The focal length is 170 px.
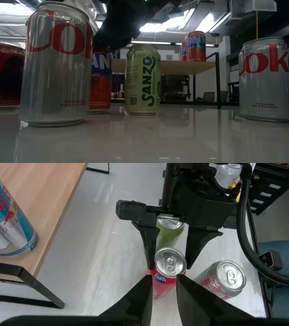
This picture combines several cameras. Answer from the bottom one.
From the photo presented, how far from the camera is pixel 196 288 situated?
0.270 feet

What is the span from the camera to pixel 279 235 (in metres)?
1.635

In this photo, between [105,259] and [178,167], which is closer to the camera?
[178,167]

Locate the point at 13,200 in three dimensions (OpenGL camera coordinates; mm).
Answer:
(-131, 43, -173)

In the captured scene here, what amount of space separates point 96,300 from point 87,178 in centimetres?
35.5

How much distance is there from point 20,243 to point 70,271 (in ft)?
0.589

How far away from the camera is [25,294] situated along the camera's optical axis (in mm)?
326

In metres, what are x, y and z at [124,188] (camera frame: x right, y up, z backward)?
(-0.057, 0.163, -0.510)

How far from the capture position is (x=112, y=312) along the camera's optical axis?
2.36 inches

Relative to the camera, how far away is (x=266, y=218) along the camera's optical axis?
5.660 ft

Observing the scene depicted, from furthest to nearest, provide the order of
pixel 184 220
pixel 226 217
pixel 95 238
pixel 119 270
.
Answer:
pixel 95 238 → pixel 119 270 → pixel 184 220 → pixel 226 217

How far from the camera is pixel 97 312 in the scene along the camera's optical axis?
1.081 ft

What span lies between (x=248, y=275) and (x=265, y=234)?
1.497 meters

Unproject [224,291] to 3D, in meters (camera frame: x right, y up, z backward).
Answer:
(0.127, -0.076, -0.267)

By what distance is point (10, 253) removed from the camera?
197 millimetres

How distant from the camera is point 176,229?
0.304 metres

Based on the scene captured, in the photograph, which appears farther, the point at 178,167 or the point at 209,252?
the point at 209,252

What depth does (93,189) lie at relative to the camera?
0.488 m

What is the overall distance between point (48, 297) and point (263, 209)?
90.3cm

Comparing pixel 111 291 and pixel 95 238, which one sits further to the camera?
pixel 95 238

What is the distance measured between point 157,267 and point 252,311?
0.923ft

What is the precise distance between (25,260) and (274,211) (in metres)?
2.250

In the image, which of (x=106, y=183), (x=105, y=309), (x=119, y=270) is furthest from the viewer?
(x=106, y=183)
